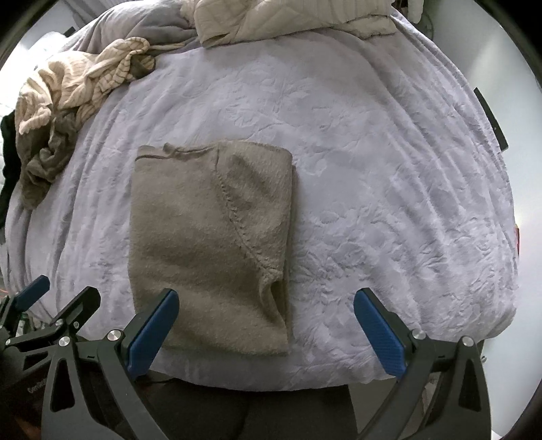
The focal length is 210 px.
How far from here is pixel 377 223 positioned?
24.5 centimetres

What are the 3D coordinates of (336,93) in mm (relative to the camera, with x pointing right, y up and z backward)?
(114, 227, -278)

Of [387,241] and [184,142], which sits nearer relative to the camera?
[387,241]

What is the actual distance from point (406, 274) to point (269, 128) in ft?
0.92

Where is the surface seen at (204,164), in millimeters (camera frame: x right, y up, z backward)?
(-82, 85, -253)

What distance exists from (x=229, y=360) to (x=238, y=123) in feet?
1.10

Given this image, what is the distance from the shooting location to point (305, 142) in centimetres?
27.2

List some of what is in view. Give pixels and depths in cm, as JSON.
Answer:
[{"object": "bedspread", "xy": [389, 202], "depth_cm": 24.9}]

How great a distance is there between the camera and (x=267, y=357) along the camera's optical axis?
0.23m

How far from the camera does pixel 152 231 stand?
22.6cm

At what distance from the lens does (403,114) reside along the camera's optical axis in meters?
0.26

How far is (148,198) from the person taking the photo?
0.24 meters

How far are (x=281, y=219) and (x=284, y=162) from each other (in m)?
0.07

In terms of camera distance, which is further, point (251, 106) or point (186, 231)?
point (251, 106)

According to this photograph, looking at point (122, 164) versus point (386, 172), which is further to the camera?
point (122, 164)

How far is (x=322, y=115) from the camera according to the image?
0.28 m

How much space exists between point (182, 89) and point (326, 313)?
459 millimetres

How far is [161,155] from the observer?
27.1cm
